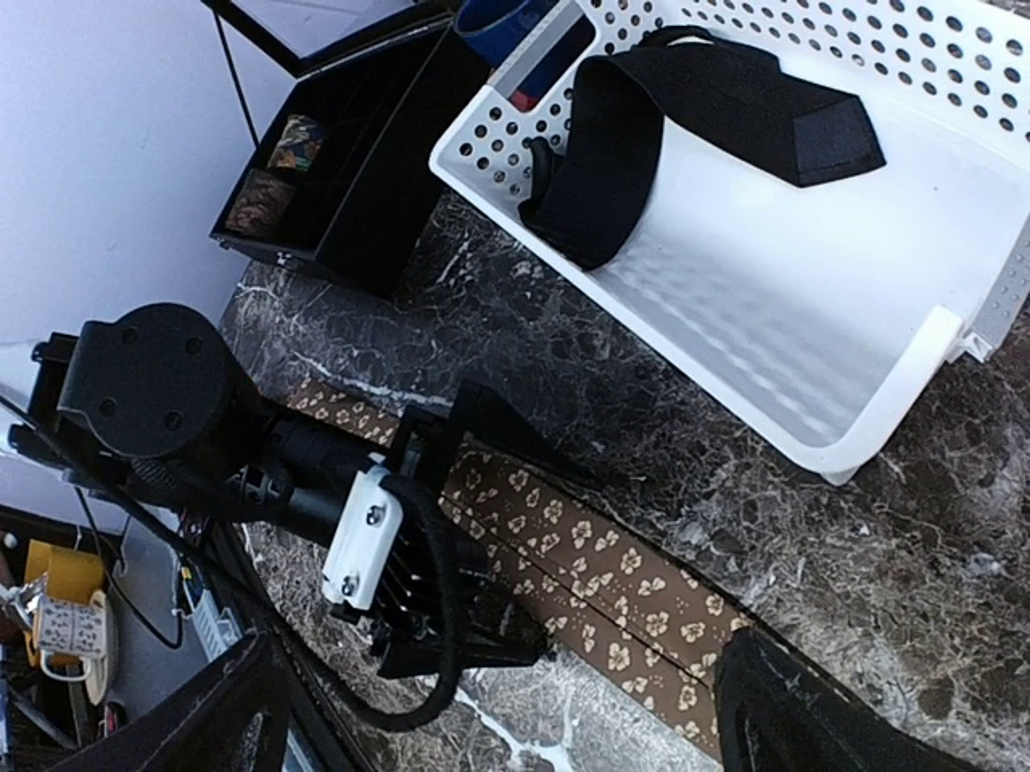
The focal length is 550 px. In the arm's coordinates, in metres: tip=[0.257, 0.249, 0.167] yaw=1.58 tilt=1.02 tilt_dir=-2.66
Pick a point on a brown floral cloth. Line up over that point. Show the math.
Brown floral cloth: at (631, 611)
Going straight down, the gripper lands at: (718, 628)
Error right in the picture: about -0.039 m
Error up in the picture: about 0.010 m
Picture right, in the arm's axes = (cos(yaw), sin(yaw)) = (cos(1.58), sin(1.58)) = (-0.009, 1.000)
Picture up, in the arm's axes = (-sin(yaw), cos(yaw)) = (-1.000, -0.009)
Move = error right * picture right + error up * picture up = -0.039 * (-0.009, 1.000) + 0.010 * (-1.000, -0.009) = (-0.010, -0.039) m
Target = tip + move = (0.257, 0.249) + (-0.010, -0.039) = (0.247, 0.210) m
Distance to move = sqrt((-0.010)^2 + (-0.039)^2) = 0.040 m
Lined up to begin with (within 0.02 m)? 0.040 >= 0.02, so no
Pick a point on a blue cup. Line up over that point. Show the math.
Blue cup: at (491, 28)
Going straight down, the gripper lands at: (718, 628)
Error right in the picture: about -0.055 m
Error up in the picture: about 0.358 m
Picture right, in the arm's axes = (cos(yaw), sin(yaw)) = (cos(1.58), sin(1.58)) = (-0.009, 1.000)
Picture up, in the arm's axes = (-sin(yaw), cos(yaw)) = (-1.000, -0.009)
Move = error right * picture right + error up * picture up = -0.055 * (-0.009, 1.000) + 0.358 * (-1.000, -0.009) = (-0.358, -0.058) m
Target = tip + move = (0.257, 0.249) + (-0.358, -0.058) = (-0.101, 0.191) m
Distance to move = sqrt((-0.358)^2 + (-0.058)^2) = 0.363 m
Lined up to begin with (within 0.02 m)? 0.363 >= 0.02, so no
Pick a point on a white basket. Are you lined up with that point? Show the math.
White basket: at (816, 304)
Going straight down, the gripper lands at: (718, 628)
Error right in the picture: about 0.068 m
Error up in the picture: about 0.136 m
Picture right, in the arm's axes = (cos(yaw), sin(yaw)) = (cos(1.58), sin(1.58)) = (-0.009, 1.000)
Picture up, in the arm's axes = (-sin(yaw), cos(yaw)) = (-1.000, -0.009)
Move = error right * picture right + error up * picture up = 0.068 * (-0.009, 1.000) + 0.136 * (-1.000, -0.009) = (-0.137, 0.067) m
Target = tip + move = (0.257, 0.249) + (-0.137, 0.067) = (0.120, 0.316) m
Distance to move = sqrt((-0.137)^2 + 0.067^2) = 0.153 m
Lined up (within 0.02 m)? 0.153 >= 0.02, so no
